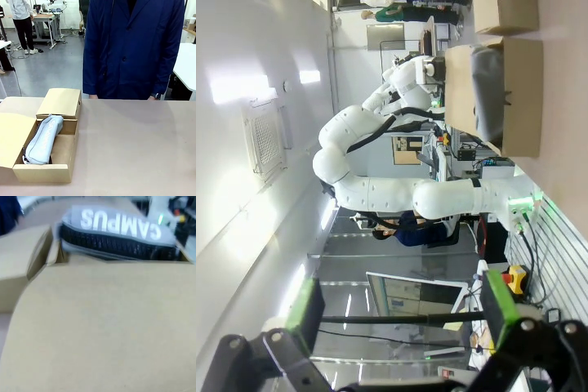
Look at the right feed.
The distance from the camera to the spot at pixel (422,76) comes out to 0.84 metres.
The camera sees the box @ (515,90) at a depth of 0.51 metres.
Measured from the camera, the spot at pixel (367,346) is 3.04 metres away.
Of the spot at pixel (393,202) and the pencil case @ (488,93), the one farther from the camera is the spot at pixel (393,202).
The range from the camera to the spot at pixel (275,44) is 2.99 metres.
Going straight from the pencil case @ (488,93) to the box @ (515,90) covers 0.09 metres.
